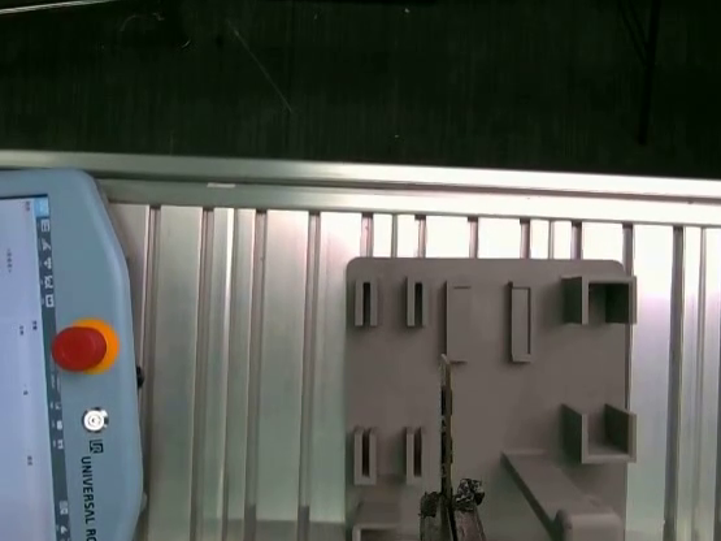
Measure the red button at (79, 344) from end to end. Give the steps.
Actual size ≈ 2.8 cm
Opposite edges: (79, 327), (79, 371)
Size in the image = 371 - 327 = 44 px
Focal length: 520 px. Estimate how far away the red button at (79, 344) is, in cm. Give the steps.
Depth = focal length × actual size / size in the image = 520 × 2.8 / 44 = 33.1 cm
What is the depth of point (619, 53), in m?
1.17
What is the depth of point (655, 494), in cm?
38.5
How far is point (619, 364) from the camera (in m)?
0.38
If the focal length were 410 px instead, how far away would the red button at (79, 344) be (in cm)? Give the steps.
Depth = focal length × actual size / size in the image = 410 × 2.8 / 44 = 26.1 cm
